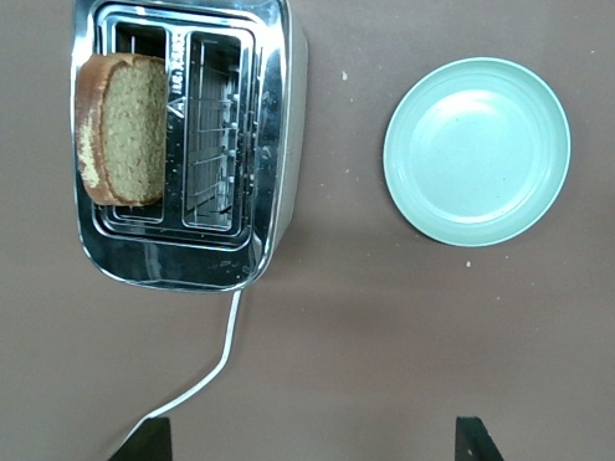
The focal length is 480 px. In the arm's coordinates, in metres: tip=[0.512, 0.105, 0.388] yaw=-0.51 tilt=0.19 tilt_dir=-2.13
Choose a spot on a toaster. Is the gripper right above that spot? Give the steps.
Toaster: pixel (261, 128)
Going straight down, the gripper lands at: (338, 203)
Offset right in the picture ≈ -0.049 m
Offset up in the picture ≈ 0.090 m
Picture right, in the arm's axes = (cos(yaw), sin(yaw)) = (cos(-0.51), sin(-0.51)) = (0.873, -0.488)
Picture up, in the arm's axes = (-sin(yaw), cos(yaw)) = (0.488, 0.873)
Move = offset right * picture right + offset up * picture up = -0.049 * (0.873, -0.488) + 0.090 * (0.488, 0.873) = (0.001, 0.102) m
Target = tip + move = (0.512, 0.105) + (0.001, 0.102) = (0.513, 0.207) m
Length of the move = sqrt(0.001^2 + 0.102^2) = 0.102 m
Lined up (within 0.02 m)? 0.102 >= 0.02, so no
